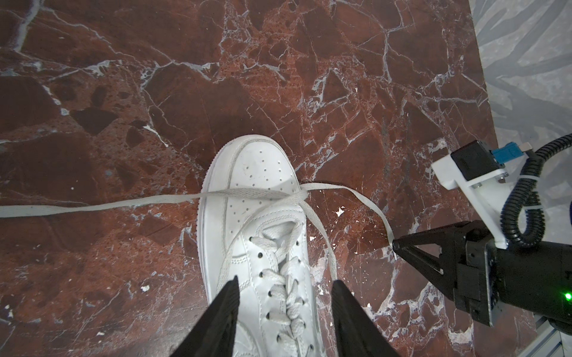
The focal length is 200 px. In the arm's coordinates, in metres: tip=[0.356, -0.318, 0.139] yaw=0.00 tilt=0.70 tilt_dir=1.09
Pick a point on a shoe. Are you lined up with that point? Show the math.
Shoe: pixel (251, 231)
Where the gripper would land if it went straight down: (252, 260)
Offset right in the image ≈ -0.001 m
Offset up in the image ≈ 0.021 m
Image right, in the arm's axes = (cos(yaw), sin(yaw)) = (cos(0.00), sin(0.00)) = (1.000, 0.000)
Image up, in the arm's axes = (-sin(yaw), cos(yaw)) = (0.000, 1.000)
Move = offset right × image right + offset up × image up = -0.001 × (1.000, 0.000) + 0.021 × (0.000, 1.000) = (-0.001, 0.021) m
Goal = tip + move = (0.356, -0.318) + (-0.001, 0.021) = (0.355, -0.297) m
Distance to move = √((-0.001)² + 0.021²) = 0.021 m
Lined up (within 0.02 m)? 0.021 ≥ 0.02, so no
